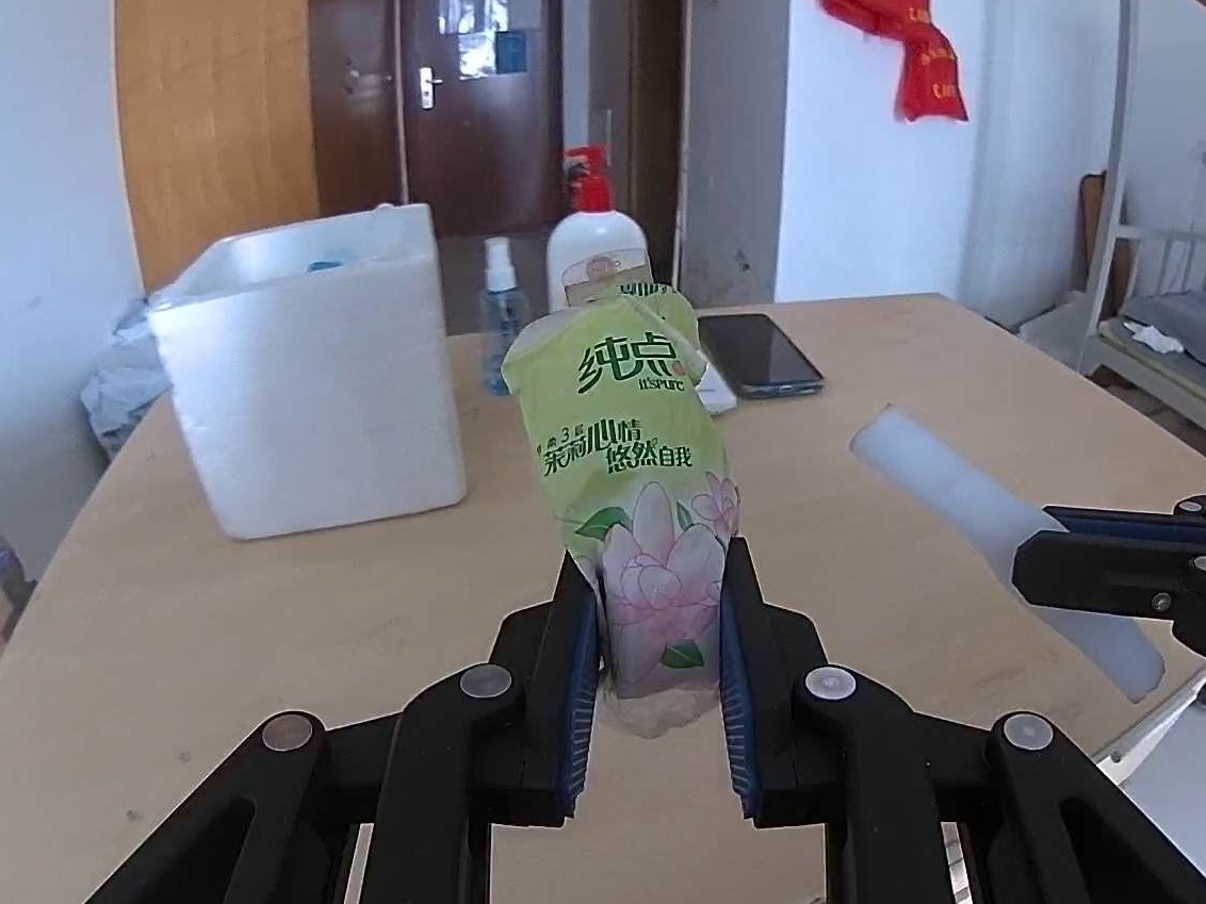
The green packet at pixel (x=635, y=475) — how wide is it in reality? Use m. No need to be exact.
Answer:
About 0.03 metres across.
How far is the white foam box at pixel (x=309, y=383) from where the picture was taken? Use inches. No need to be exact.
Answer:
The white foam box at pixel (x=309, y=383) sits about 13 inches away.
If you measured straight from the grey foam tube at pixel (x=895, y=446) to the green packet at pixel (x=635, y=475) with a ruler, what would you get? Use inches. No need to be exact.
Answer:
Estimated: 3 inches.
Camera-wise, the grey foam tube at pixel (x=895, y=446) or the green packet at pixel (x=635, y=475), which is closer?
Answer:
That would be the green packet.
